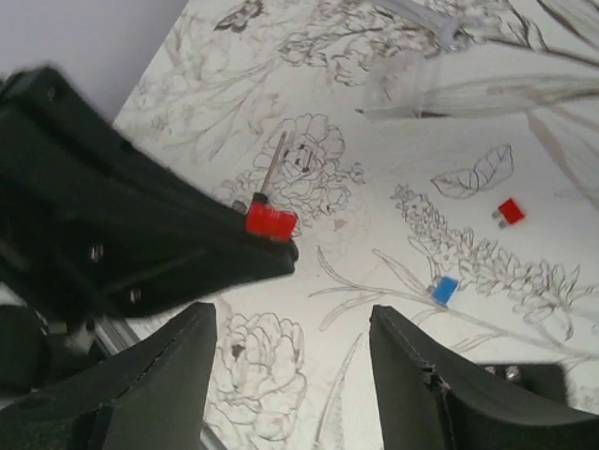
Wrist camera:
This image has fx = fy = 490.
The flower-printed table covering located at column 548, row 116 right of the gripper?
yes
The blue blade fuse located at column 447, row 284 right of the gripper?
yes
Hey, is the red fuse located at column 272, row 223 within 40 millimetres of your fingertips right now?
no
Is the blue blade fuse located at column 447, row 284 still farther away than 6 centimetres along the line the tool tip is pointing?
yes
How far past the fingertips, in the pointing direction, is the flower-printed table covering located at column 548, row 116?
~239 millimetres
